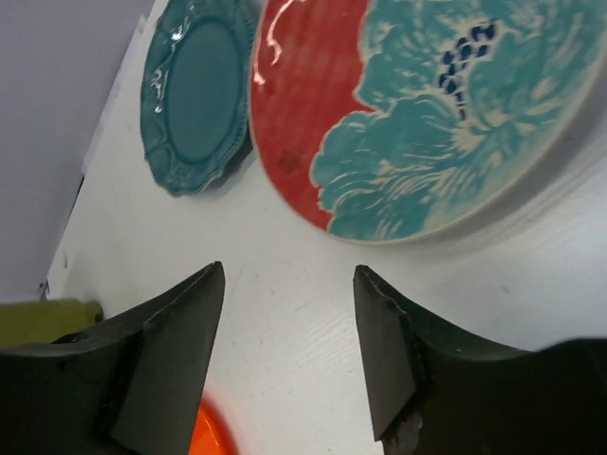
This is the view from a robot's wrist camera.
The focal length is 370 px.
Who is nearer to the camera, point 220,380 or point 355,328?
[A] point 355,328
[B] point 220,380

A

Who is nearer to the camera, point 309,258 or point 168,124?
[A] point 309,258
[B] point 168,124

A

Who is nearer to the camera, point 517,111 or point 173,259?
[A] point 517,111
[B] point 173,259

A

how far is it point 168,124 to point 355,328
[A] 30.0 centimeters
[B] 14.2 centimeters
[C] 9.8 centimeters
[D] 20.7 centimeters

A

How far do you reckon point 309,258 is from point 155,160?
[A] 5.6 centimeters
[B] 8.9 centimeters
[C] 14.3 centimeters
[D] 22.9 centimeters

D

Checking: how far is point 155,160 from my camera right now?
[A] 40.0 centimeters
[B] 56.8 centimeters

A

